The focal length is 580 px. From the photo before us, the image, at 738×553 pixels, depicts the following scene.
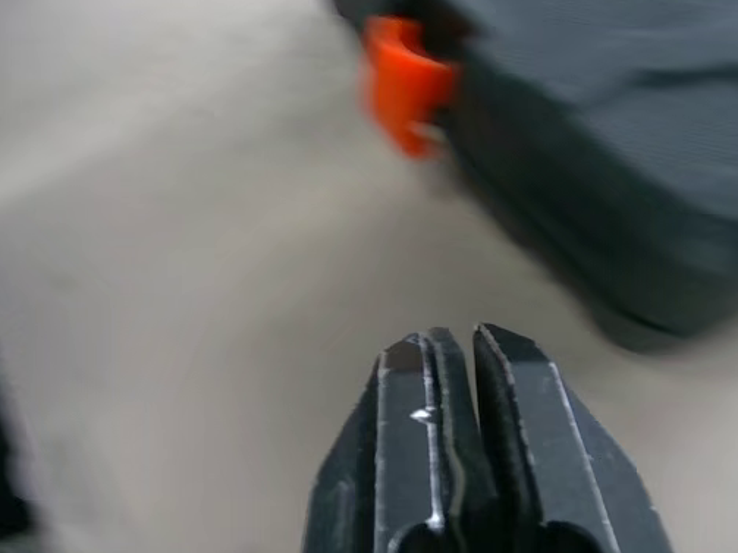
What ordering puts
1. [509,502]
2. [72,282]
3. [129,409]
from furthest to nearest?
[72,282]
[129,409]
[509,502]

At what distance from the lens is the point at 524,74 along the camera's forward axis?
159 millimetres

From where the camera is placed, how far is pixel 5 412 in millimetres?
210

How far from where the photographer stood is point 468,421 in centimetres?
6.9

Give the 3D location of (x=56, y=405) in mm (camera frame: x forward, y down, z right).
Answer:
(207, 46, -111)

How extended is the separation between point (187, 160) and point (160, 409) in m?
0.105

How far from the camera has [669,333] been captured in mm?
164

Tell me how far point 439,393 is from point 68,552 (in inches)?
6.70

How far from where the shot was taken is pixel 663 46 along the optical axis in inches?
6.17

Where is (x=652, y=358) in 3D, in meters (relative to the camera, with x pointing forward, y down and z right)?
(0.176, 0.026, 0.089)

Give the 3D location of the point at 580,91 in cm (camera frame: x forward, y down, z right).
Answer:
(15.4, -5.0, 5.7)

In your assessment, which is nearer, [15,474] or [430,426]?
[430,426]

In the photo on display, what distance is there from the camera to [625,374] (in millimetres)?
176

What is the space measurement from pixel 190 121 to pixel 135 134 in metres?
0.025

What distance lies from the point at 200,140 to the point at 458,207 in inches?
4.54

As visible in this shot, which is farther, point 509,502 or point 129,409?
point 129,409

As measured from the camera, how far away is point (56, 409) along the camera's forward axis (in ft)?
0.677

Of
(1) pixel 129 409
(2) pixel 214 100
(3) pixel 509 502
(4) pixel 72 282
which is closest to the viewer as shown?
(3) pixel 509 502

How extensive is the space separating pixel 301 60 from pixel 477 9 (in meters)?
0.109

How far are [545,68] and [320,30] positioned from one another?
0.462ft

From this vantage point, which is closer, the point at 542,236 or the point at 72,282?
the point at 542,236

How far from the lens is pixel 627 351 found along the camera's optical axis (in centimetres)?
17.9

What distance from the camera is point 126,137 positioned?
0.257m
